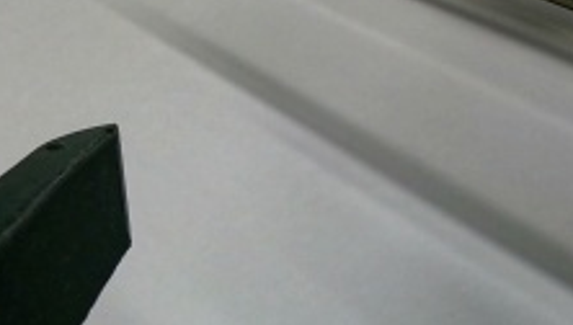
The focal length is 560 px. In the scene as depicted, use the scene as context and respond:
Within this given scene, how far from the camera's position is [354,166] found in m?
0.165

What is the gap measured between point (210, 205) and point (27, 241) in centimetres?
9.6

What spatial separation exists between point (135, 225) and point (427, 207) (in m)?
0.083

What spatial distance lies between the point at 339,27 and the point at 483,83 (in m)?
0.056

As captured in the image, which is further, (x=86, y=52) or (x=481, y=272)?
(x=86, y=52)

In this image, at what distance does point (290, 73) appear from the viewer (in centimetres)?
19.0

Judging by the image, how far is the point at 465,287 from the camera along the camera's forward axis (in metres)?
0.140

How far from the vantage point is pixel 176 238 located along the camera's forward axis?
16.2 centimetres

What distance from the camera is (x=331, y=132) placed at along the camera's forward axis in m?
0.173

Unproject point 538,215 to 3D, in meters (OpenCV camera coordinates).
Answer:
(0.067, 0.014, 0.147)

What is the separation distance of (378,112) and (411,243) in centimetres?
4.5

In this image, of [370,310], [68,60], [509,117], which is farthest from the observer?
[68,60]

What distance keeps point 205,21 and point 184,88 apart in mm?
33

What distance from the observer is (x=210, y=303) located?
0.492 ft

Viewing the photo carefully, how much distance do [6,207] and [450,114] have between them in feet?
0.429

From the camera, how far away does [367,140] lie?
169mm

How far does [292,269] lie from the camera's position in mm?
151

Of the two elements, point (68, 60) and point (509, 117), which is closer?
point (509, 117)

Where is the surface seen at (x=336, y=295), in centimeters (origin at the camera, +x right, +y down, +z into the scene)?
(1.3, 3.3, 14.5)

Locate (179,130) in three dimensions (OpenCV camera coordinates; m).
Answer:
(-0.034, -0.011, 0.184)

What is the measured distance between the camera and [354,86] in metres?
0.182

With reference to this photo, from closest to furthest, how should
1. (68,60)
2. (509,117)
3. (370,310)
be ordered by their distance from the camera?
(370,310) < (509,117) < (68,60)

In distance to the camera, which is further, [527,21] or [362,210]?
[527,21]
